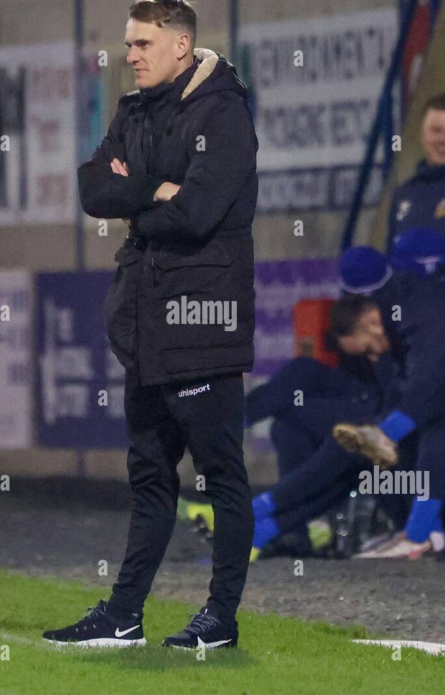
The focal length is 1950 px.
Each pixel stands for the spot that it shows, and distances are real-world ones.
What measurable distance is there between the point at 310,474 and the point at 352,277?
1.16m

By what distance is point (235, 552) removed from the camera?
6303 mm

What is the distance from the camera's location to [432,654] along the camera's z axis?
22.1ft

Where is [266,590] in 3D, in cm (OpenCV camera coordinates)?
(20, 111, 890)

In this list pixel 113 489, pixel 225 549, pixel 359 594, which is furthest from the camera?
pixel 113 489

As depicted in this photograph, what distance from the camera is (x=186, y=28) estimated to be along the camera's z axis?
6.38 m

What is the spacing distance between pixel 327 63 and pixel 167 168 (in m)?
8.26

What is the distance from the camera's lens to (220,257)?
6234mm

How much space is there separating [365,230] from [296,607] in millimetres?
6319

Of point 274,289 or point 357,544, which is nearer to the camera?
point 357,544

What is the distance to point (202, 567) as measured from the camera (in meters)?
9.81

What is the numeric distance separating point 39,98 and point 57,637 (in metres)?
10.5

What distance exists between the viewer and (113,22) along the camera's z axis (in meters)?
15.9

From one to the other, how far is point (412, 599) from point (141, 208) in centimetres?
296

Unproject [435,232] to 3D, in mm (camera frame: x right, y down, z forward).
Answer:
(1162, -628, 10637)

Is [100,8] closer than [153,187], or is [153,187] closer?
[153,187]

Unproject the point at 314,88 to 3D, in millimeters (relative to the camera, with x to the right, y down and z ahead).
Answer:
(690, -1934, 14568)

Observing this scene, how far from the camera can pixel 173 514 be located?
6503 millimetres

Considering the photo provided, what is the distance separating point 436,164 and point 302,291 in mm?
2997

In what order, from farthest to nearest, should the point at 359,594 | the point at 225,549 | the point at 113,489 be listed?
the point at 113,489 → the point at 359,594 → the point at 225,549

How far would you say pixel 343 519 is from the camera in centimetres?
1033

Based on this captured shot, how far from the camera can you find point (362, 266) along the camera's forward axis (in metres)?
10.5
